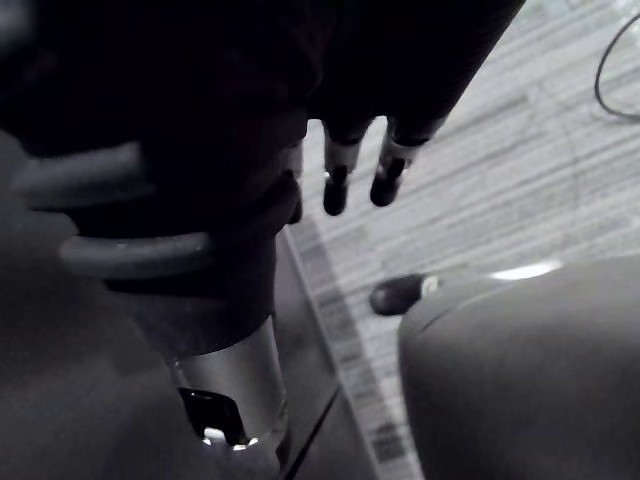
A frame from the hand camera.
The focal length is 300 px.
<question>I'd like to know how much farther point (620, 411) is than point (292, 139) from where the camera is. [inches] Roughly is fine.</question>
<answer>1 inch.</answer>
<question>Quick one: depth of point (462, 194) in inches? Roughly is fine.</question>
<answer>22 inches.</answer>
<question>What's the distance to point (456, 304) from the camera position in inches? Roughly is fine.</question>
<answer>6 inches.</answer>
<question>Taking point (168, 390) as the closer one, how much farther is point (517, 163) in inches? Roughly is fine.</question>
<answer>16 inches.</answer>
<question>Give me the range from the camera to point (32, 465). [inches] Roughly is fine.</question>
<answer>3 inches.</answer>
